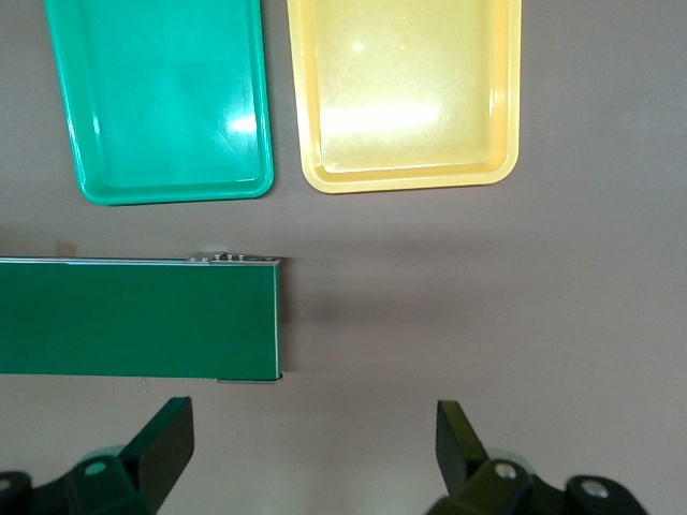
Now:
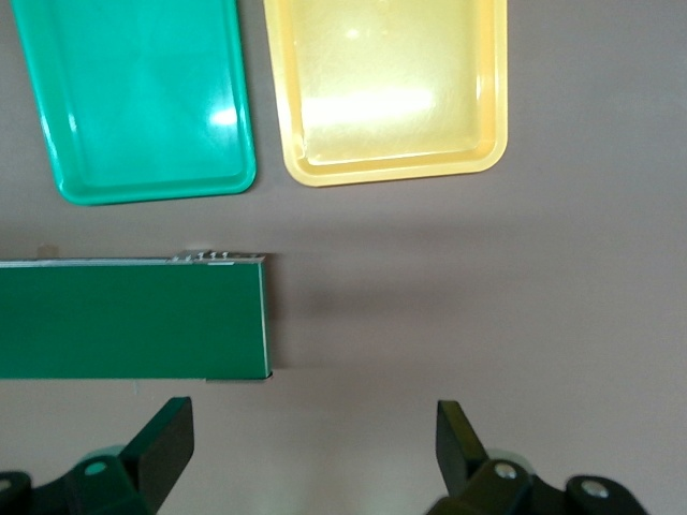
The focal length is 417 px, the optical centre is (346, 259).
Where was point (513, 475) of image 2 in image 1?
on the gripper
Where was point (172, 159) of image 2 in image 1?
[192, 163]
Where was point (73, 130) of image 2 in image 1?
[97, 132]
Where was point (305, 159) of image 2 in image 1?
[321, 166]
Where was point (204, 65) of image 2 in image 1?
[227, 74]
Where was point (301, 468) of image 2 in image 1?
[305, 472]
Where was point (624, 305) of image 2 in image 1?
[628, 318]
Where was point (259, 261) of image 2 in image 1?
[274, 264]
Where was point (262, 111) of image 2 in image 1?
[281, 119]
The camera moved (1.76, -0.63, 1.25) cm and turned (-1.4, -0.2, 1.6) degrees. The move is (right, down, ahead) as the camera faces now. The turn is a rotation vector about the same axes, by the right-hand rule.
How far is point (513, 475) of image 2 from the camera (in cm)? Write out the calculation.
Match in image 1: it moves with the camera, so can't triangulate
Depth by eye: about 10.1 cm
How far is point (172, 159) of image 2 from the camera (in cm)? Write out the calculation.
Match in image 1: (192, 163)
Lens distortion: small
Corrected for the turn = (192, 163) rotated by (1.4, 0.2, -1.6) degrees = (190, 157)
Shift in x = 190 - 172 = 18 px
Pixels from centre = 190 - 346 = -156 px
Depth = (focal length * move right - pixels from centre * move ahead) / shift = (417 * 1.76 - (-156) * 1.25) / 18 = (733.92 - (-195)) / 18 = 928.92 / 18 = 51.6 cm
